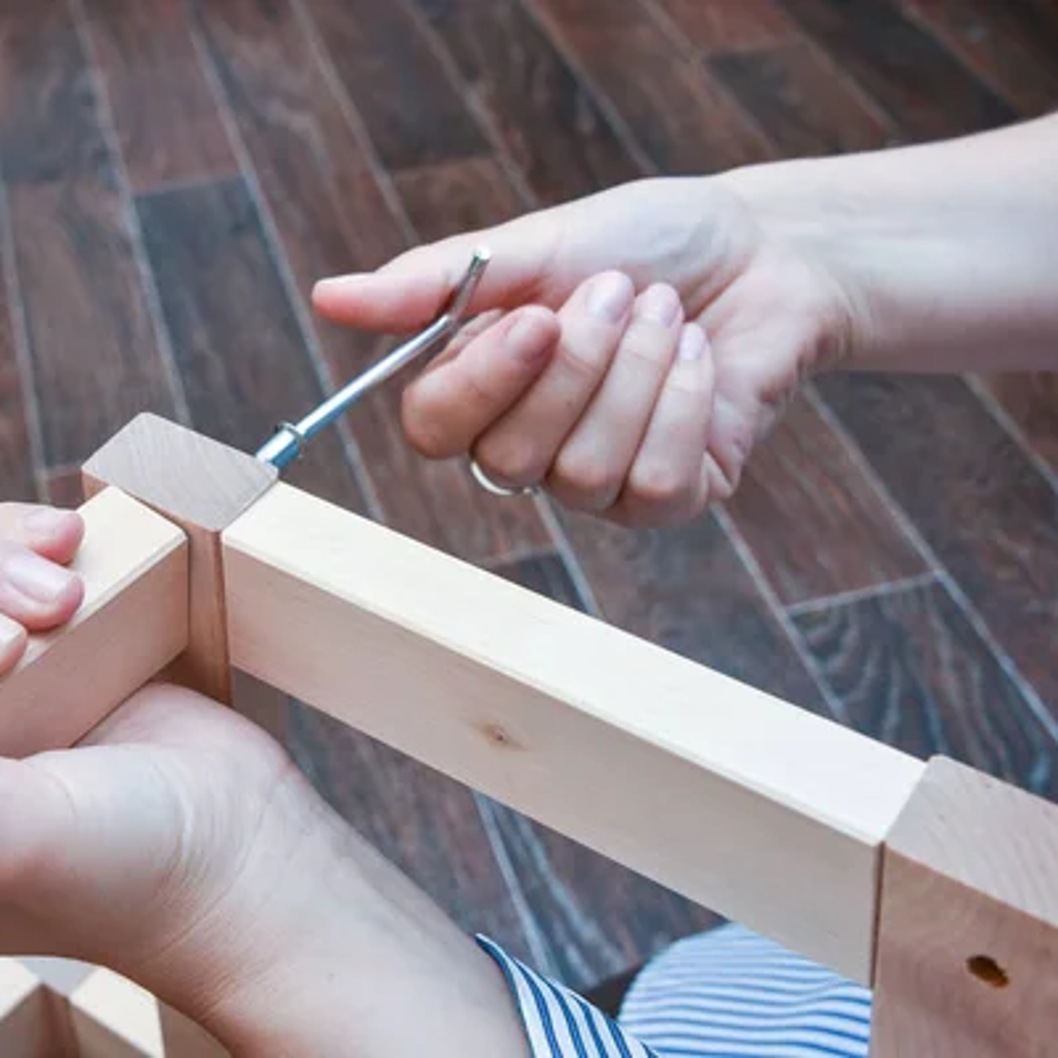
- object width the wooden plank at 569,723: 3.5 centimeters
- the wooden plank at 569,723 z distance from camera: 46.6 centimeters
